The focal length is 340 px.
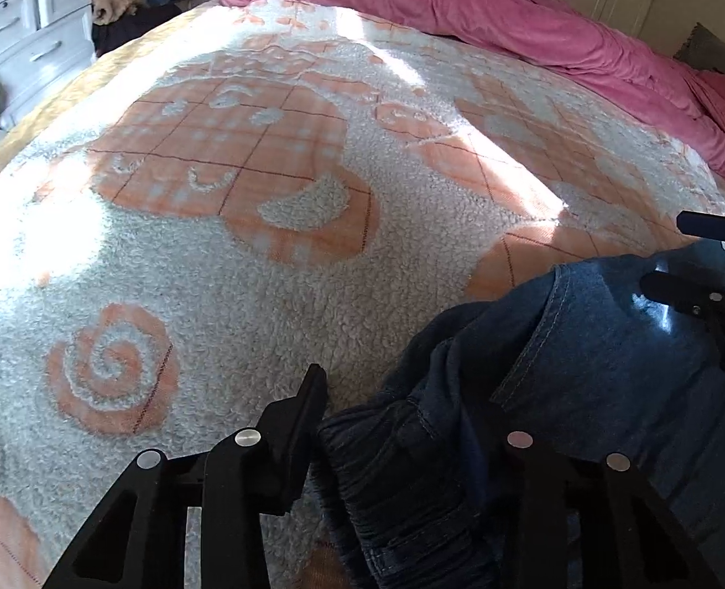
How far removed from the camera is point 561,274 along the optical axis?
136 millimetres

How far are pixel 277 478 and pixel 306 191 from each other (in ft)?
0.47

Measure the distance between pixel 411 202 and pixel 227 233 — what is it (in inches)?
3.84

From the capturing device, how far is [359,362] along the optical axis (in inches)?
5.04

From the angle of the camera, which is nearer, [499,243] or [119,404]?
[119,404]

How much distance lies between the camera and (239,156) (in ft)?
0.61

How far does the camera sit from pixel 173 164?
0.581ft

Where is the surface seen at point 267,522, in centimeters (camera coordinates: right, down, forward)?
(-3.2, 7.5, 9.1)

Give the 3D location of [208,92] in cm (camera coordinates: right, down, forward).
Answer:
(-13.7, -17.4, 23.5)

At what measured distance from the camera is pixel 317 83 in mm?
258

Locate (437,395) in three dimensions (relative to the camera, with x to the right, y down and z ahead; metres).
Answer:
(0.023, 0.031, 0.098)

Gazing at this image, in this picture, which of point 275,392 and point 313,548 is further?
point 275,392

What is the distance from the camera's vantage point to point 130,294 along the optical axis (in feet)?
0.42

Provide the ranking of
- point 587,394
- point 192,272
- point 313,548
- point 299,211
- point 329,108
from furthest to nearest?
point 329,108
point 299,211
point 192,272
point 587,394
point 313,548

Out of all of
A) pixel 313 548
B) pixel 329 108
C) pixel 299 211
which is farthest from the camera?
pixel 329 108

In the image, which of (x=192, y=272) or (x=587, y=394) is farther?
(x=192, y=272)

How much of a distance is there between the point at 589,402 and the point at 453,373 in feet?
0.24

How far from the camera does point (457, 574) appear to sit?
0.07 meters

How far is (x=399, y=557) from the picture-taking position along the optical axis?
7.3 cm

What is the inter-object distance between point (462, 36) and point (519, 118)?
0.34 meters

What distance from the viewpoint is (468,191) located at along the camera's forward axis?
194 mm

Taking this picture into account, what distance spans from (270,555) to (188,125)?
0.26m

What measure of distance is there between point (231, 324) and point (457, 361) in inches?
3.43
